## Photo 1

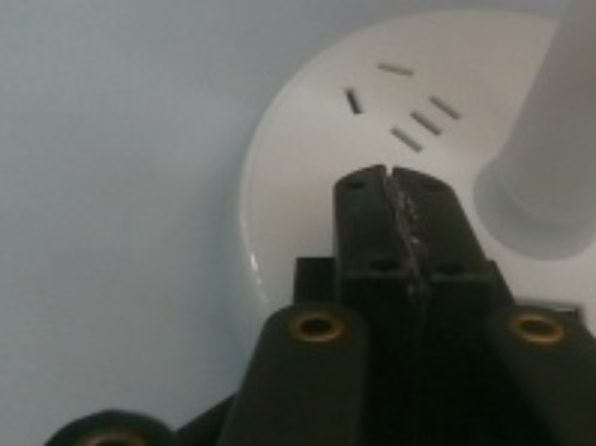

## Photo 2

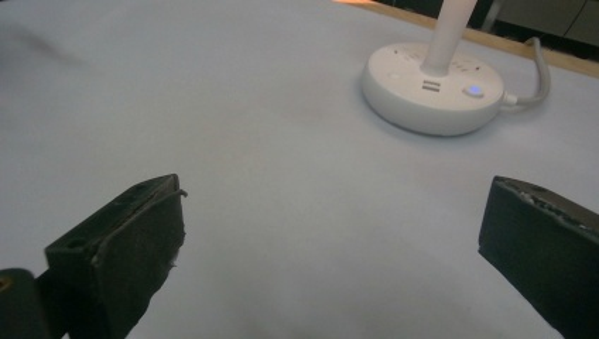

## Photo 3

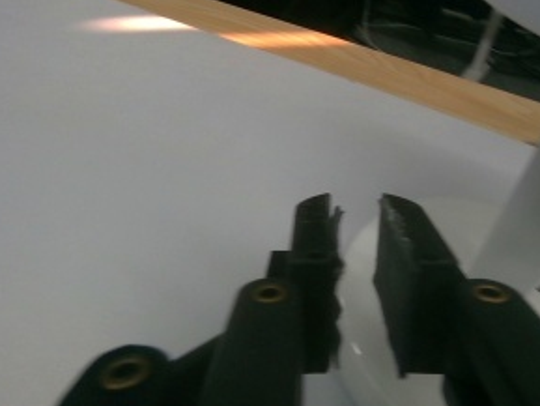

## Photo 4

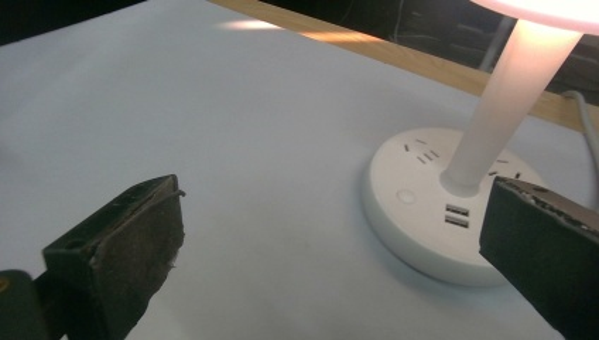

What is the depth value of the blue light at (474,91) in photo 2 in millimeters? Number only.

243

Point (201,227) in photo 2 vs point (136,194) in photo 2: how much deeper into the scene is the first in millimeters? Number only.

119

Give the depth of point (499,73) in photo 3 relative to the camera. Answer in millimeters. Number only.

1414

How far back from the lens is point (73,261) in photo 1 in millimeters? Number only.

147

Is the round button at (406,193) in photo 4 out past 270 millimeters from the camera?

no

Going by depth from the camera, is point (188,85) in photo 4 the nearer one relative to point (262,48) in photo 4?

yes

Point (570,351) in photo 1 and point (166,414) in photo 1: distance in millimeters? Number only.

87

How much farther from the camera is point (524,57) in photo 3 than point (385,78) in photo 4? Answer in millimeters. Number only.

1118

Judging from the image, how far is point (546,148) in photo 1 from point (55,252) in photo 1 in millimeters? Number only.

106

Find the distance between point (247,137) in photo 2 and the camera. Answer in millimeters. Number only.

245

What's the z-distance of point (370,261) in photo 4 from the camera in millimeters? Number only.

194

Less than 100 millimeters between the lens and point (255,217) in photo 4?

no

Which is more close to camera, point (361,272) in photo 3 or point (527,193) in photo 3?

point (527,193) in photo 3

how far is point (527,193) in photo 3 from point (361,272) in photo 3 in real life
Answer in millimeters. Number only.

73

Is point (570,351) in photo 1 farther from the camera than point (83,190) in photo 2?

no

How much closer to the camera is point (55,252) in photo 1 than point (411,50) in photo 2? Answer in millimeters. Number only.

145

